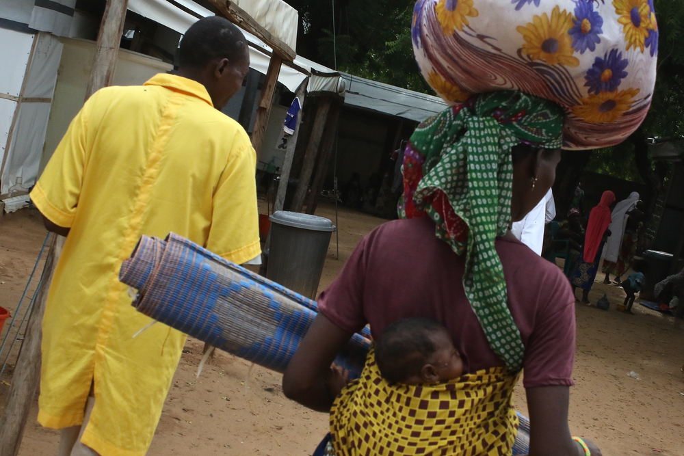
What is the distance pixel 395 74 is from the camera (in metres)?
20.4

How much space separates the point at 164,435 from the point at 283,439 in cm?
78

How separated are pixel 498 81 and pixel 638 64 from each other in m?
0.27

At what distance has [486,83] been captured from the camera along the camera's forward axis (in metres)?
1.38

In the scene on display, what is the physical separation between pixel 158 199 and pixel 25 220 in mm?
6955

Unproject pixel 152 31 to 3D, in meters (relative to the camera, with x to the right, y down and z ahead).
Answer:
(-3.18, -3.30, 10.75)

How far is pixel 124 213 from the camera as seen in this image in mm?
2049

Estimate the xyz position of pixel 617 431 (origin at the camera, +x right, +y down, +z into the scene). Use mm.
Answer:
(2432, 1796, 5637)

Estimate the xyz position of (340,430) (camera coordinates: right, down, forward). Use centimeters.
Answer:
(0, 44, 139)

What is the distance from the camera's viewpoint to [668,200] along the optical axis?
547 inches

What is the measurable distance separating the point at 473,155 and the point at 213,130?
1.10 m

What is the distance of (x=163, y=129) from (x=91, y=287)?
1.84ft

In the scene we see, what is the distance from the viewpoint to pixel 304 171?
388 inches

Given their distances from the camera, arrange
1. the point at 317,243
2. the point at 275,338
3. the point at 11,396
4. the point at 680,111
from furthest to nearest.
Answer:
the point at 680,111
the point at 317,243
the point at 11,396
the point at 275,338

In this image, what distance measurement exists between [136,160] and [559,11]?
1.37 meters

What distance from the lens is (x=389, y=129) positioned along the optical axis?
66.5 feet

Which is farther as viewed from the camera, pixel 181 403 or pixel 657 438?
pixel 657 438

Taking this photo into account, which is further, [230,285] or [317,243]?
[317,243]

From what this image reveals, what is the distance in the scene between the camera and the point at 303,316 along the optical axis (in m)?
1.54

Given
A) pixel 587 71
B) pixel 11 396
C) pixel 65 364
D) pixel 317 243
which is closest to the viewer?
pixel 587 71

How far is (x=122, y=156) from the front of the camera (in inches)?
80.4

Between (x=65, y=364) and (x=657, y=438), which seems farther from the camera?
(x=657, y=438)

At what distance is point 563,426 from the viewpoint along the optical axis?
48.6 inches
